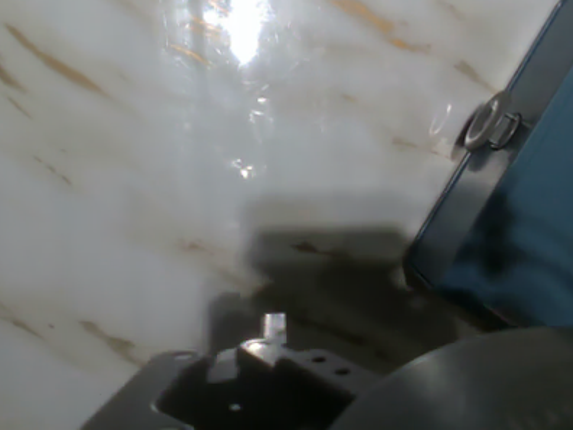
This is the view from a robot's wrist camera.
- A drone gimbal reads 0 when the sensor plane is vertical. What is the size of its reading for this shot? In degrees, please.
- 80 deg.
